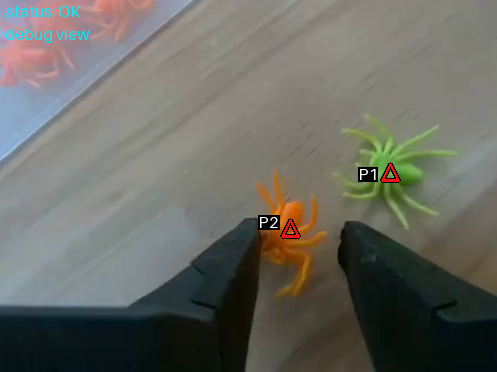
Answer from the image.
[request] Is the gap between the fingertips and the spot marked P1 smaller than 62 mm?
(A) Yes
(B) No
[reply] (A)
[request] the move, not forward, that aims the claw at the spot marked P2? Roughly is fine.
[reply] left: 6 mm, up: 3 mm
